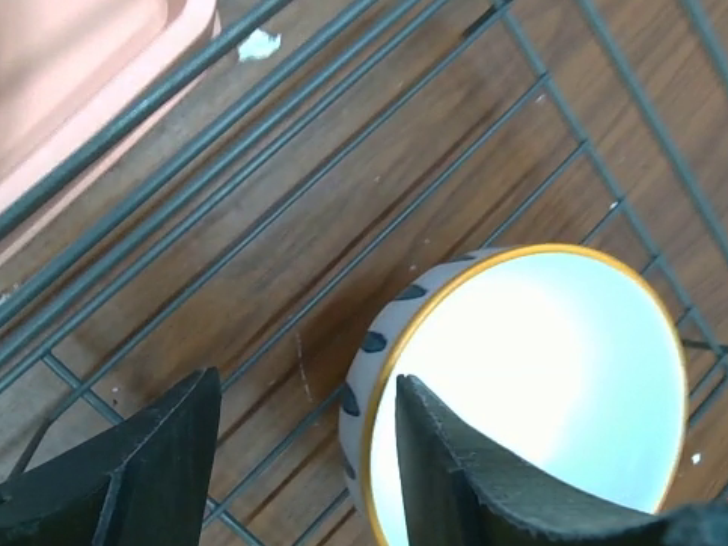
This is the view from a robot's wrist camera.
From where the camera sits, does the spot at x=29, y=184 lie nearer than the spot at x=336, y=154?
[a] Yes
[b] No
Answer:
[a] Yes
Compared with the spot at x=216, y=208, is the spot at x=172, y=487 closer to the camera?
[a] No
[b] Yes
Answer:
[b] Yes
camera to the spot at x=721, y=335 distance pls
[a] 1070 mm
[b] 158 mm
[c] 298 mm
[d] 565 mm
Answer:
[c] 298 mm
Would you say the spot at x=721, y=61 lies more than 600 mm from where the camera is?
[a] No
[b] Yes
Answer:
[a] No
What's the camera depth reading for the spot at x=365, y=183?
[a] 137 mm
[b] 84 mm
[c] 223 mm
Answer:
[c] 223 mm
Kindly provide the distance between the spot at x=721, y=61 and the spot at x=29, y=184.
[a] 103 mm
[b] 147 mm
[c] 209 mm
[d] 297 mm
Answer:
[d] 297 mm
